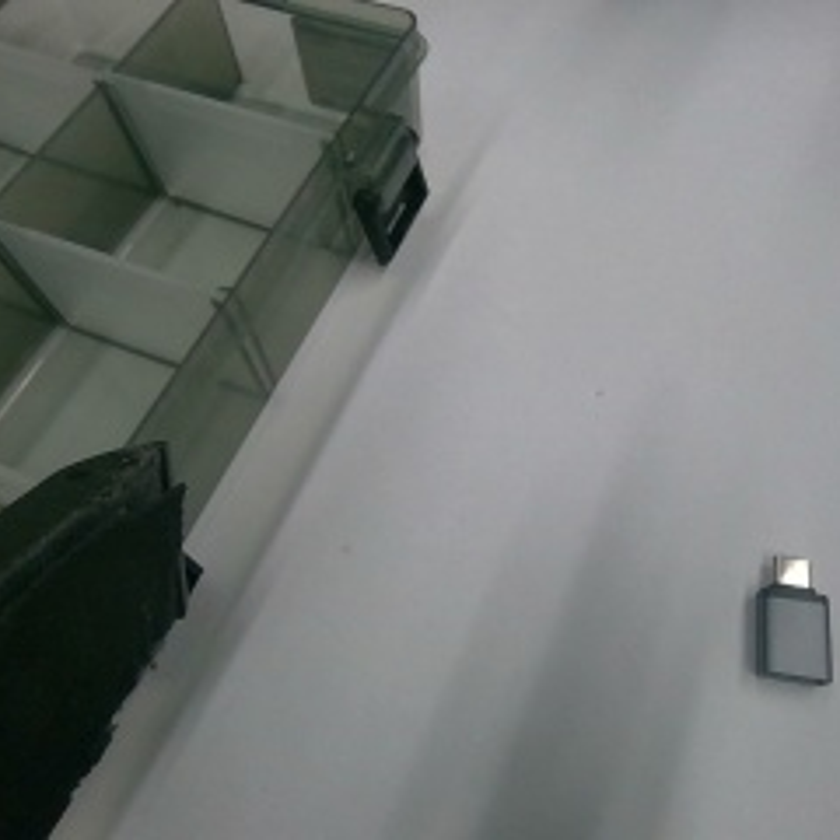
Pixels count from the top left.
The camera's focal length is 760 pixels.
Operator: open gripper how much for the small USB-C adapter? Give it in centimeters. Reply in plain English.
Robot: It's about 1.5 centimetres across.
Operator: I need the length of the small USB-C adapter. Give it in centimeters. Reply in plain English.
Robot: It's 2.8 centimetres long.
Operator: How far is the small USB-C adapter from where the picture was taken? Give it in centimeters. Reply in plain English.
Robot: It's about 16.2 centimetres away.
